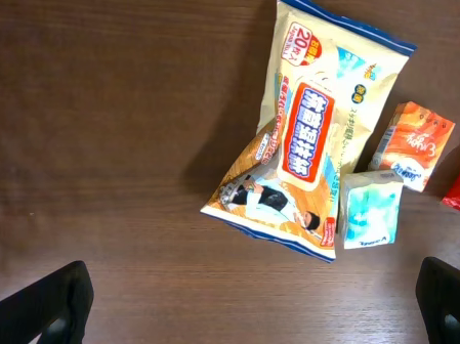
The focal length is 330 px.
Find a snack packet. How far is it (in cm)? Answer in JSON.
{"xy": [312, 160], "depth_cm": 30.4}
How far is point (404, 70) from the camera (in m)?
0.340
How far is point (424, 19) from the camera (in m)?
0.337
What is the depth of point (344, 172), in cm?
31.8
